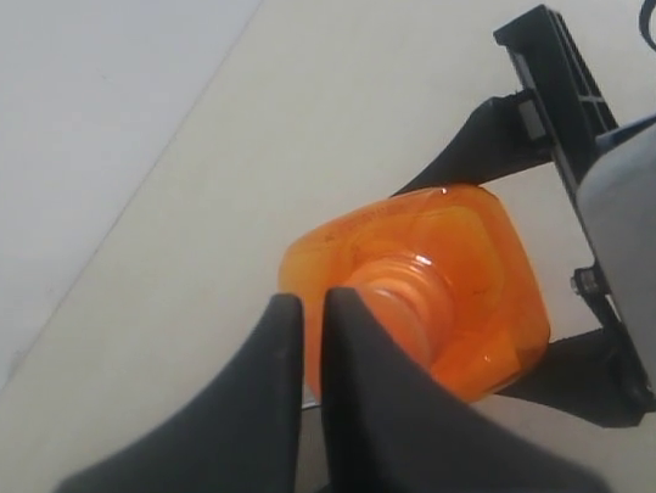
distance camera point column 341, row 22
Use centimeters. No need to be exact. 52
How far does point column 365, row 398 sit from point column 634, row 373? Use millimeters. 184
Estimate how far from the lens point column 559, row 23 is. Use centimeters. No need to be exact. 23
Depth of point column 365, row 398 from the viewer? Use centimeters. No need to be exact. 8
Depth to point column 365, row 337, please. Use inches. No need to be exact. 4
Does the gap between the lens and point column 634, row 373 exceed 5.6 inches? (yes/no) Yes
